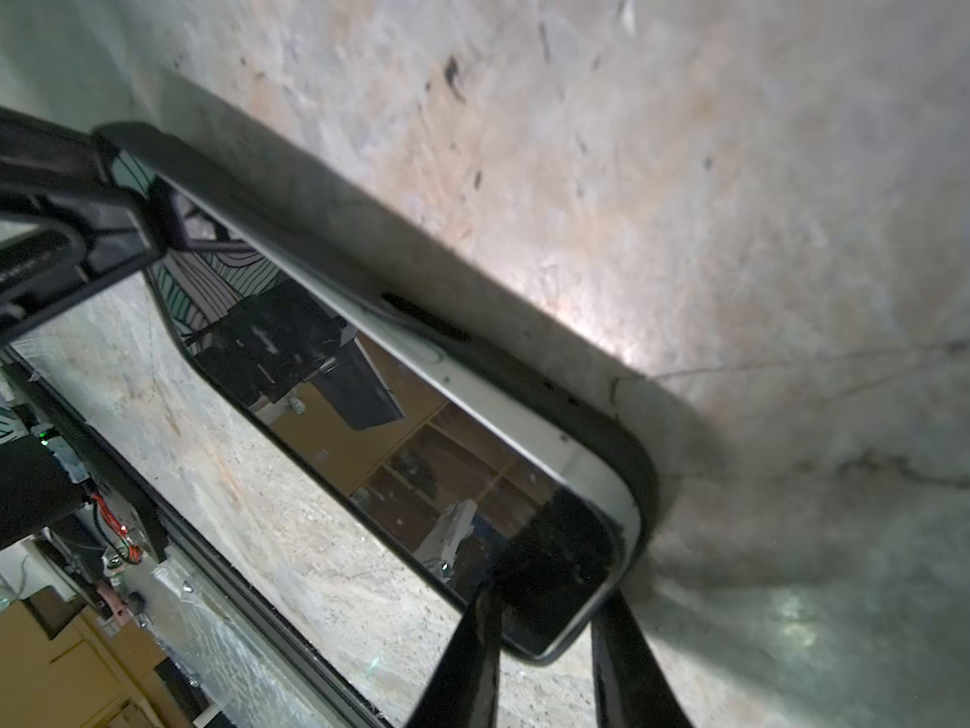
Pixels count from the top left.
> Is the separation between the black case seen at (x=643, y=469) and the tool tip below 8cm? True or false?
True.
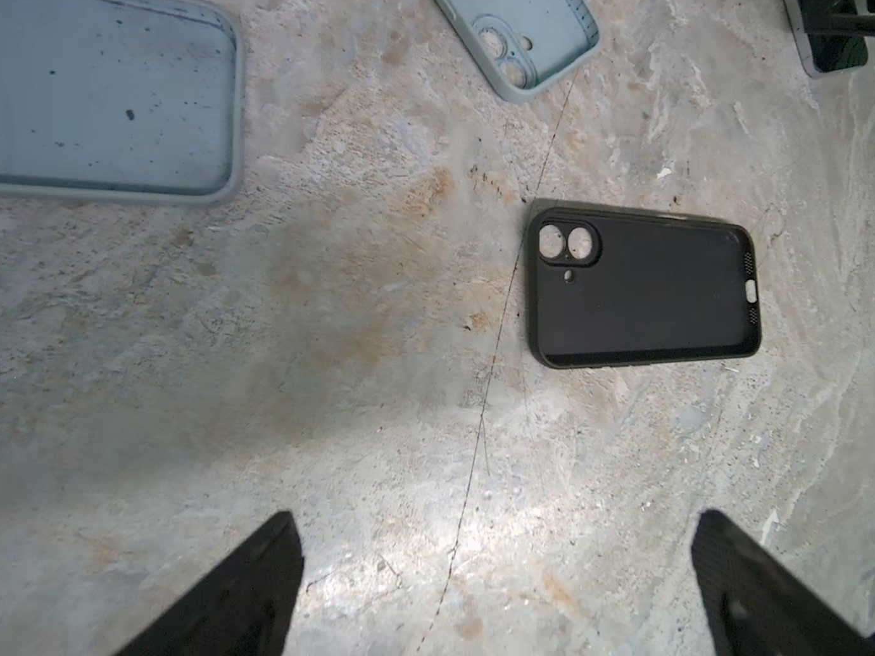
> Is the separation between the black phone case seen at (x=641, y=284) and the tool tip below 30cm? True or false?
True.
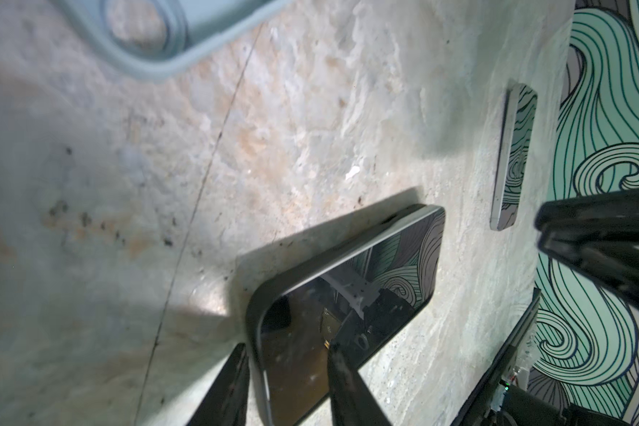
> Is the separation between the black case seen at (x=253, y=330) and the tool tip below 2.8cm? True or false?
True.
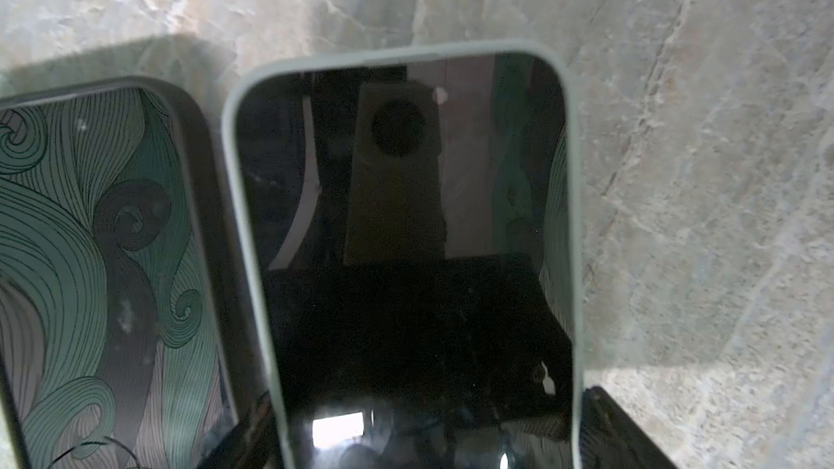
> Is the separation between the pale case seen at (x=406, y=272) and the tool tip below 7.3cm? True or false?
True.
